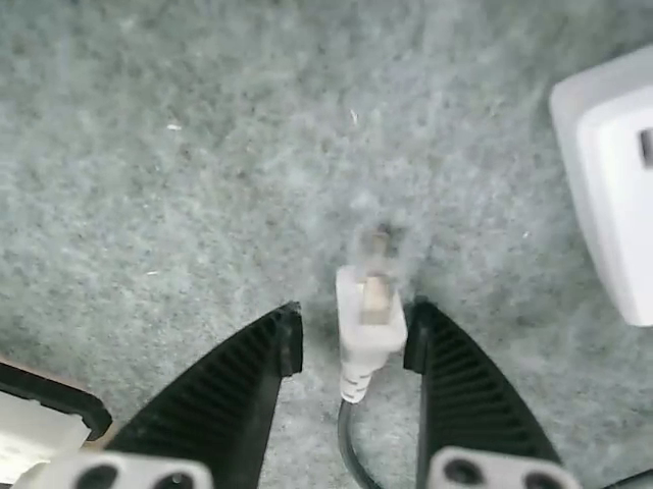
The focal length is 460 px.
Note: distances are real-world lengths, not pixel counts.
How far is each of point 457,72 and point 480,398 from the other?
0.064 metres

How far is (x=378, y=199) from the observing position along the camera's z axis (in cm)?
10.5

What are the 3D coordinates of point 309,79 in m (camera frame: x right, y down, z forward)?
(-0.005, -0.033, 0.092)

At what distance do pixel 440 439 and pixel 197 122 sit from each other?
3.19 inches

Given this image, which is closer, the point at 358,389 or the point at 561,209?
the point at 561,209

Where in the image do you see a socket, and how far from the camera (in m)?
(612, 195), 0.080 m

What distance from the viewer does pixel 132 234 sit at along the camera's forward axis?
121 mm

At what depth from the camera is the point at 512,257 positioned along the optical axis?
0.108 meters

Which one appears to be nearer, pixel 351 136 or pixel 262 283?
pixel 351 136

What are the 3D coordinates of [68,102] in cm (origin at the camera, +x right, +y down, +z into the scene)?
(-5.9, -3.2, 10.3)

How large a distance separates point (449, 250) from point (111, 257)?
0.090 meters

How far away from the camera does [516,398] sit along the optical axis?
91mm

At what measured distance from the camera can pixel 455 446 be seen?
0.081 metres

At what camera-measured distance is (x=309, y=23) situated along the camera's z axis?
0.284 feet

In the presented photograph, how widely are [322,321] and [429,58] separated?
0.238 feet

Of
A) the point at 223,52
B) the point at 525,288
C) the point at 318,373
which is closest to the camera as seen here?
the point at 223,52

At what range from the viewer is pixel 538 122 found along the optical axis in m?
0.091

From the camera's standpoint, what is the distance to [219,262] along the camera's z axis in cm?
12.2
